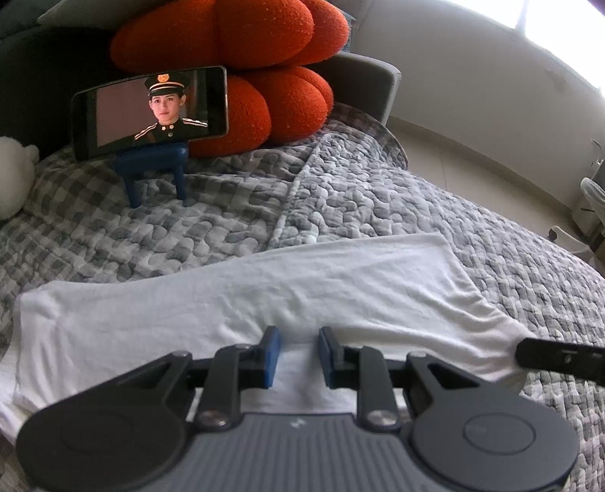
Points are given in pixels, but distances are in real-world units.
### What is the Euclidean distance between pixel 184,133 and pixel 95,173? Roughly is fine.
13 centimeters

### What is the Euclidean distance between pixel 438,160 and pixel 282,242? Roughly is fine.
168 centimeters

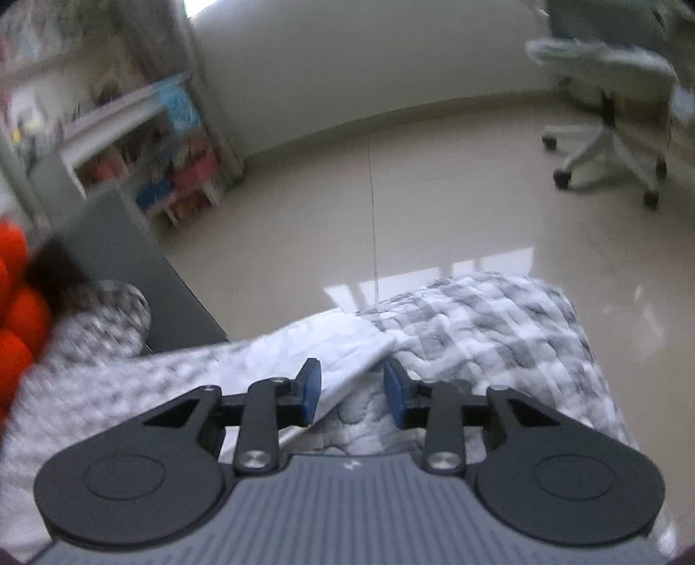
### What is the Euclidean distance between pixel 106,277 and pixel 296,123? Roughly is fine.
151 centimeters

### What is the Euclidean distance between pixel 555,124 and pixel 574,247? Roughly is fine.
92 centimeters

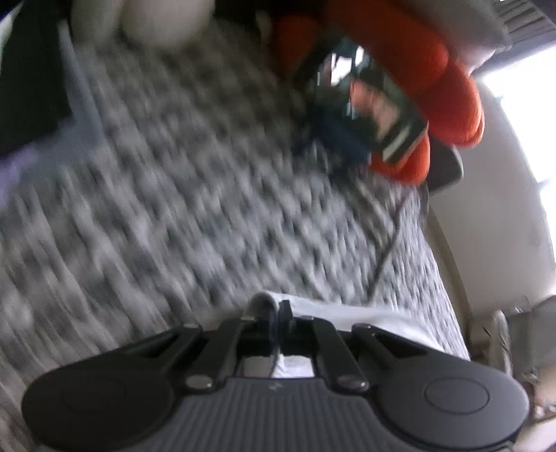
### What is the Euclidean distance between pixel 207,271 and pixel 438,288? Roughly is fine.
38 centimeters

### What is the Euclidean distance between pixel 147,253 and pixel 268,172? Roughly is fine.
13 centimeters

